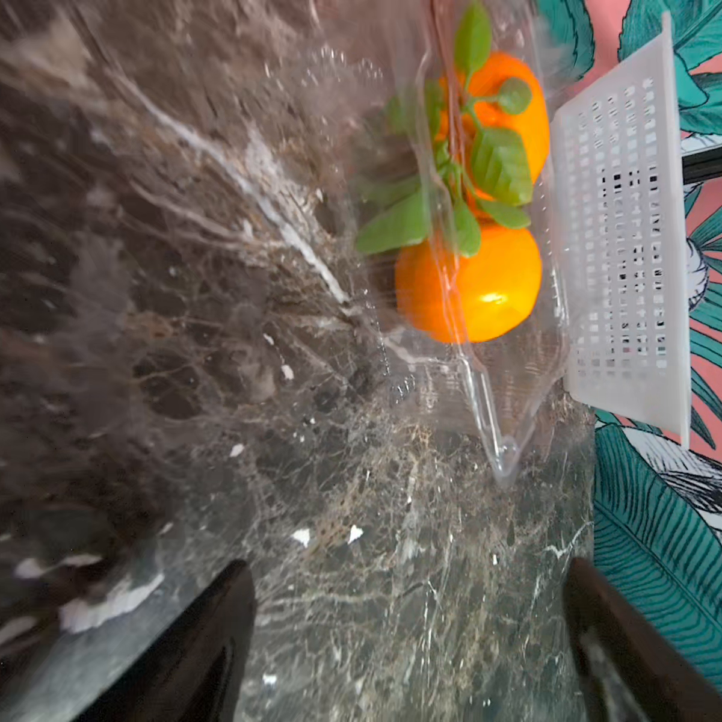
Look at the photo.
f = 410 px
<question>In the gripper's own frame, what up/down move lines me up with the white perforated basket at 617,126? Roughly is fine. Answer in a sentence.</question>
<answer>The gripper should go 4 in up.</answer>
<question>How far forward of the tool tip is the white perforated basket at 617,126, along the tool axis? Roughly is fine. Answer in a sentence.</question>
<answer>That'd be 13 in.</answer>
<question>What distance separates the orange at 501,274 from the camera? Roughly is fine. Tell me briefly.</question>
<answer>6 in or so.</answer>
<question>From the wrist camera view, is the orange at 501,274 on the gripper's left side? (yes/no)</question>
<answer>No</answer>
